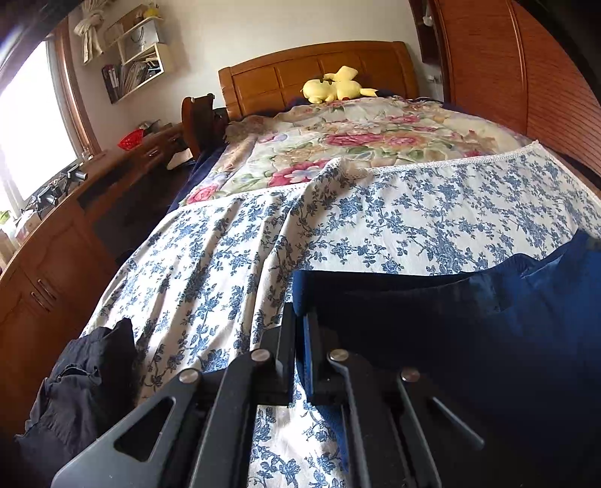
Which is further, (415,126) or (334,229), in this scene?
(415,126)

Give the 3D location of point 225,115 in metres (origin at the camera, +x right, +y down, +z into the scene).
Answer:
(-0.538, -0.989, 1.433)

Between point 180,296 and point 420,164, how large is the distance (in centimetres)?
61.4

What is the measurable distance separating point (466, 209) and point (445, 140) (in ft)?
1.48

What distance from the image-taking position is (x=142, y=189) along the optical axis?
108.3 cm

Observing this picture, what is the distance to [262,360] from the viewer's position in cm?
7.4

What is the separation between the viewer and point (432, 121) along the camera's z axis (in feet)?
2.67

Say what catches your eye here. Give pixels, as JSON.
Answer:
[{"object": "blue garment", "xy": [507, 300]}]

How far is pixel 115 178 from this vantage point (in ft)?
2.89

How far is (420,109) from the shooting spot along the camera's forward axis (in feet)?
3.33

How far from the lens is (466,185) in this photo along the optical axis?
1.349 feet

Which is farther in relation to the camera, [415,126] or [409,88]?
[409,88]

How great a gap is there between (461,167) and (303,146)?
22.24 inches

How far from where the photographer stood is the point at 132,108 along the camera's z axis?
1.33 m

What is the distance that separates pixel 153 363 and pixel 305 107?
1431mm

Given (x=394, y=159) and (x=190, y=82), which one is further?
(x=190, y=82)

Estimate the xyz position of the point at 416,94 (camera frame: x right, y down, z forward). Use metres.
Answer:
(0.918, -1.211, 1.324)

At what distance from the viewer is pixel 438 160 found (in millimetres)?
520
